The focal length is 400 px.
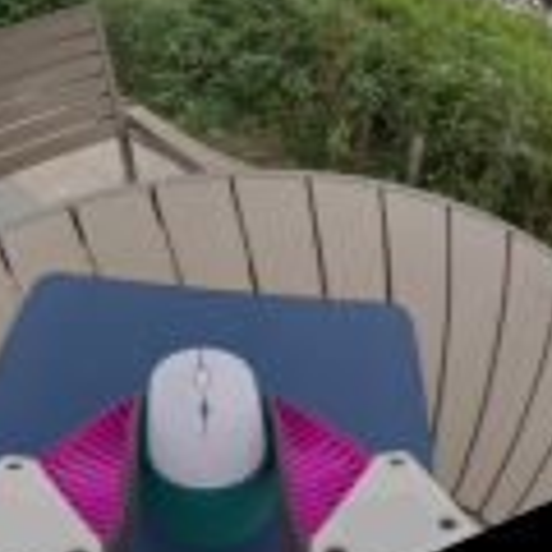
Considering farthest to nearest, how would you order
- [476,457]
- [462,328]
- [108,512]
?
1. [462,328]
2. [476,457]
3. [108,512]

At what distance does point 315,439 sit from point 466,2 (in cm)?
253.4

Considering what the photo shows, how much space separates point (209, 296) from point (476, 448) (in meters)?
0.197

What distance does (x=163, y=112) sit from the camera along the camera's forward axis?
6.280 feet

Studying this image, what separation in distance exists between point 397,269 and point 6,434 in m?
0.283

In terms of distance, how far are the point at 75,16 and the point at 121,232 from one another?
1.985 feet

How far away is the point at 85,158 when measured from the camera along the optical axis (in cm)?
177.3

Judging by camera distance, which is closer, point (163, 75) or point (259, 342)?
point (259, 342)

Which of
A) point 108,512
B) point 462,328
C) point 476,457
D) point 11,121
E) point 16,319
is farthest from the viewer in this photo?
point 11,121

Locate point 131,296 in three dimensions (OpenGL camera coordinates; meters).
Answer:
(-0.093, -0.014, -0.250)

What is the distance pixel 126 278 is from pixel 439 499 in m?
0.236

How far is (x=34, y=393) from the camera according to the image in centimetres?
19.2

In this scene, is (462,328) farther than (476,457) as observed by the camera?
Yes

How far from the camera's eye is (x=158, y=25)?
1.754 m

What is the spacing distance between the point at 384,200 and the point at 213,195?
157 millimetres

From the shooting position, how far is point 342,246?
0.309 meters

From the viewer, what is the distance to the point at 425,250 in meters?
0.316

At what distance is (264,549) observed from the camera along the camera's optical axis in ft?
0.514

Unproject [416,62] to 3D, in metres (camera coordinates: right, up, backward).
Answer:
(0.590, 0.817, -1.360)

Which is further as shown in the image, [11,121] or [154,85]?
[154,85]

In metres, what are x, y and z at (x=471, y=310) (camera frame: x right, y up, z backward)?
(0.148, -0.028, -0.276)

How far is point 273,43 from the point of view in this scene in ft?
5.473

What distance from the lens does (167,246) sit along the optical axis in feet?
0.951
